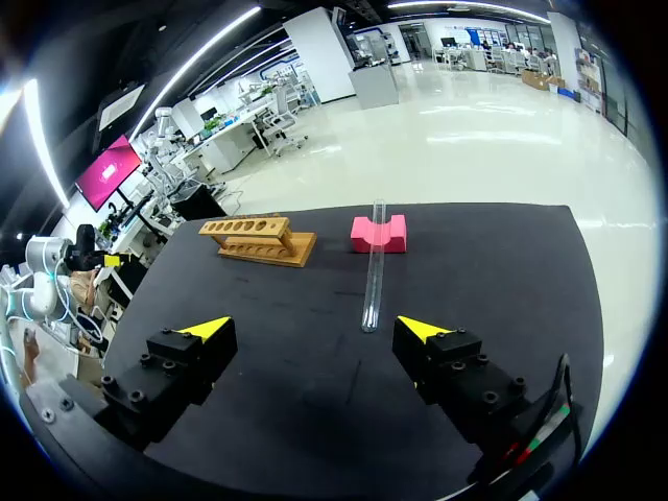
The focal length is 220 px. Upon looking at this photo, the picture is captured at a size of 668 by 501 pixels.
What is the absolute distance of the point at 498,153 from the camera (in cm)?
146.1

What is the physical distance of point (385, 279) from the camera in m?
0.30

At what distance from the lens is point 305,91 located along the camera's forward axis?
429.1cm

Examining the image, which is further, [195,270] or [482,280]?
[195,270]

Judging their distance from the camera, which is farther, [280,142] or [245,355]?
[280,142]

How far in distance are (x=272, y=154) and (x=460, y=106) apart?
3.00 m

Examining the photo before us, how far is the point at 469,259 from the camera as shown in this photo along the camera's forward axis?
10.21 inches

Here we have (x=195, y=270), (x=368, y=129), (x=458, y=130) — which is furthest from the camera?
(x=368, y=129)

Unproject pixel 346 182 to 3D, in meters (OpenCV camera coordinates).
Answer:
(0.235, -0.560, 1.965)

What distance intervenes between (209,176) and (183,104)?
367.2 cm

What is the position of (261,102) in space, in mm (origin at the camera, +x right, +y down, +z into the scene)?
(-1144, -2731, 3557)

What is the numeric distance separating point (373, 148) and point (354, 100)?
2.64 m

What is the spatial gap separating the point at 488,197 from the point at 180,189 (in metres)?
3.26

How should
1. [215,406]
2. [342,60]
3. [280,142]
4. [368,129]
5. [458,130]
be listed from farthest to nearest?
[342,60] > [280,142] > [368,129] > [458,130] > [215,406]

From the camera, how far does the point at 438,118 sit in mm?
2218

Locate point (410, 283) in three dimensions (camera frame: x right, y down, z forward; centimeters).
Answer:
(12.1, 5.4, 27.6)

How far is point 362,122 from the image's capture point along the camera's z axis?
9.372ft

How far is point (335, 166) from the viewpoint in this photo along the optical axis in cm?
224.2

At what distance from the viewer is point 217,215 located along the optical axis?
210.1cm

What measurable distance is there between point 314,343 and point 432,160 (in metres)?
2.00

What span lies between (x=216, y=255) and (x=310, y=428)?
436 mm

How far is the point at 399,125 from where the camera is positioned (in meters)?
2.41

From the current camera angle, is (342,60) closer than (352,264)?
No
